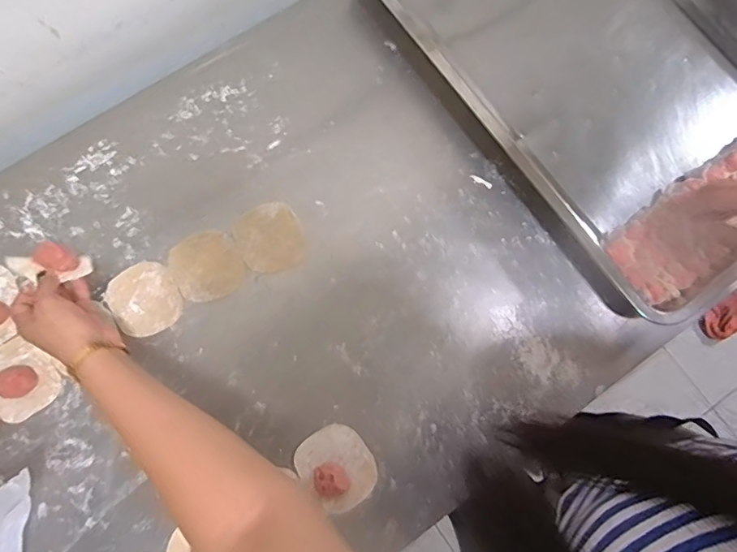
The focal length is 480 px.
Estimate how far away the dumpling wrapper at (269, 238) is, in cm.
55.9
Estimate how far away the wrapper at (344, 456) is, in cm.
50.1
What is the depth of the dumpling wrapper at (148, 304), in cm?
54.3
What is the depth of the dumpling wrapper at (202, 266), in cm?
55.0
